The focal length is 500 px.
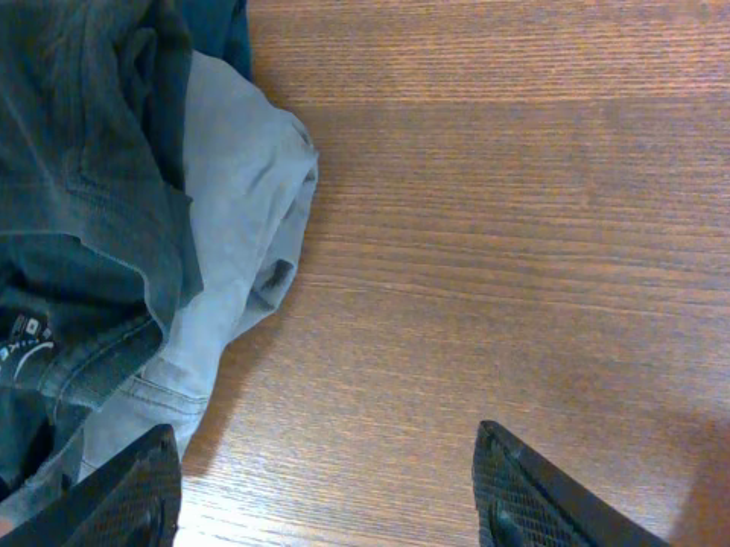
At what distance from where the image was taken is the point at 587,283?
0.26 meters

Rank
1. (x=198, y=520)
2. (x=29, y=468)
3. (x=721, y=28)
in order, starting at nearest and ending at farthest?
(x=29, y=468)
(x=721, y=28)
(x=198, y=520)

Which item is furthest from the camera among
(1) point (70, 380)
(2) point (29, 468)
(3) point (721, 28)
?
(3) point (721, 28)

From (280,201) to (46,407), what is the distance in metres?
0.14

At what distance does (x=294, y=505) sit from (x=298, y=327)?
108mm

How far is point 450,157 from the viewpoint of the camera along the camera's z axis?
266mm

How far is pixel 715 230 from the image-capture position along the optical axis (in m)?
0.24

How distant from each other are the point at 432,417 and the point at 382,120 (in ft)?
0.54

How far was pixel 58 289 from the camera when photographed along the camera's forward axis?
20.3cm

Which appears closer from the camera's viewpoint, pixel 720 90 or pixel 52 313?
pixel 52 313

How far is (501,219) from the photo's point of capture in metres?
0.26

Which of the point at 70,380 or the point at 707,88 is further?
the point at 707,88

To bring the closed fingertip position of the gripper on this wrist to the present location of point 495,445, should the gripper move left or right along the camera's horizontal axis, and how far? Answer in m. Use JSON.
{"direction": "right", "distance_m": 0.030}

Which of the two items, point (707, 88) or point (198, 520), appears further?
point (198, 520)

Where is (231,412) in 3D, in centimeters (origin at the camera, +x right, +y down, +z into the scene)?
(-8.2, 8.6, 29.8)

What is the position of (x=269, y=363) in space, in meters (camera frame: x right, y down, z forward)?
(-0.057, 0.054, 0.292)

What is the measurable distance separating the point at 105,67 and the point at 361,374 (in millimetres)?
195

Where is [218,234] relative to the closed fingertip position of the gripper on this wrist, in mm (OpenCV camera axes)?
(-60, -52, 128)

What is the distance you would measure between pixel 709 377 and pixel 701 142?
11.2 centimetres

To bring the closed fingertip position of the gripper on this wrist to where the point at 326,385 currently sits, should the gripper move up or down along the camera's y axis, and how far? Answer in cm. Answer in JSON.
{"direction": "down", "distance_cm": 3.1}

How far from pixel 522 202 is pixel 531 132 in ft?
0.12

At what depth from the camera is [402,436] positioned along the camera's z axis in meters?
0.28

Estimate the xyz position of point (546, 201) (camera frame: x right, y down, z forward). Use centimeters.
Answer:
(9.2, -3.7, 25.8)

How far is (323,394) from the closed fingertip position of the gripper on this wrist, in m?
0.20

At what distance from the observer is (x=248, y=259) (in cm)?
23.4

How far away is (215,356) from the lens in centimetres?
24.3

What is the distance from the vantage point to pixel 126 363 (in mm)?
185
